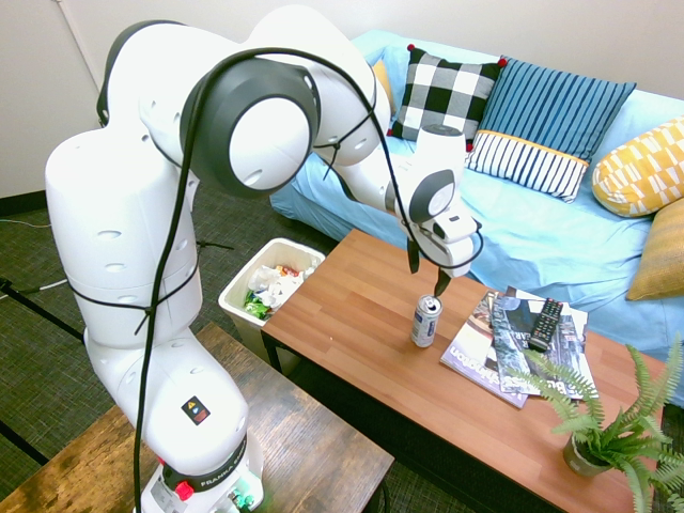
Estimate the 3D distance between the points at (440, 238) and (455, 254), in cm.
3.9
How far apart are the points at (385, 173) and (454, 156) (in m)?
0.117
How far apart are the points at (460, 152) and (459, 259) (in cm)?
18.5
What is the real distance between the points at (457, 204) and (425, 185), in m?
0.143
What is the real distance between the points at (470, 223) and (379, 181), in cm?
19.0
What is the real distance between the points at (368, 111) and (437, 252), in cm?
41.0
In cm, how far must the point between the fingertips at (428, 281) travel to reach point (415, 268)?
4.1
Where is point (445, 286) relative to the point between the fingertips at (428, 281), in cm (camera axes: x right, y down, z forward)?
2.4, 0.8, -5.3
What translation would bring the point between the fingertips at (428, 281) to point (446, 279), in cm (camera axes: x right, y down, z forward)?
2.1, -0.9, -7.4
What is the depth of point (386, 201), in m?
0.676
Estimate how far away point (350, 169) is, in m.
0.673
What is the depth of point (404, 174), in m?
0.653
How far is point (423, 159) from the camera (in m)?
0.659
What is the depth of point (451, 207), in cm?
74.8
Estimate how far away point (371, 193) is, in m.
0.690
